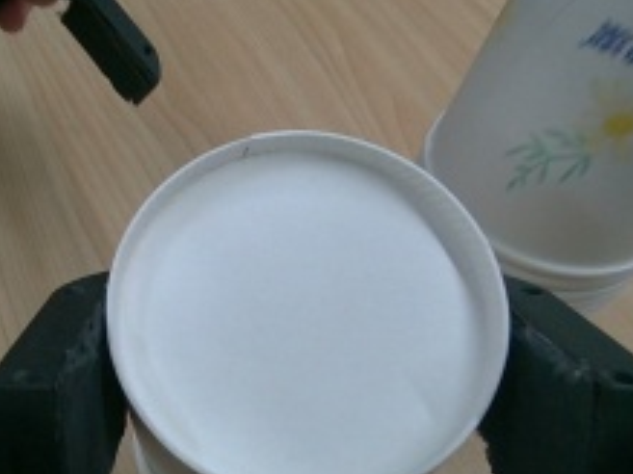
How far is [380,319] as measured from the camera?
3.40 inches

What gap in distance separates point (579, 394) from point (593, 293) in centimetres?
12.3

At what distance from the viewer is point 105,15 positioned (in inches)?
8.21

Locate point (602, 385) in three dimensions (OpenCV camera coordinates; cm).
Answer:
(3.1, 1.7, 7.2)

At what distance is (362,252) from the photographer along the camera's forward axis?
0.299 ft

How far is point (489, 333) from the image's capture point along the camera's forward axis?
0.285 ft

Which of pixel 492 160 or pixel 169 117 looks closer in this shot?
pixel 492 160

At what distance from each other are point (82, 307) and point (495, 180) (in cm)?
11.5

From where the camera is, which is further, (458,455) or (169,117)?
(169,117)

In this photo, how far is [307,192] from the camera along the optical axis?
0.312 feet

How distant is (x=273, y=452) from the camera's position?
0.249 feet

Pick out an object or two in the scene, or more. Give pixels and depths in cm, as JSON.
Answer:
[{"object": "cup", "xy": [307, 325], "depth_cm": 8.5}]

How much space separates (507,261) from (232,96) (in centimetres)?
21.3

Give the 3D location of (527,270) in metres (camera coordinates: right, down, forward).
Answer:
(0.055, 0.009, 0.175)

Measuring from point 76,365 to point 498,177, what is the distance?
0.404 ft

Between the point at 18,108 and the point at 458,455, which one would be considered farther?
the point at 18,108

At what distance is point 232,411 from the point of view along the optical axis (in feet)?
0.255

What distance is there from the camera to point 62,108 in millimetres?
323
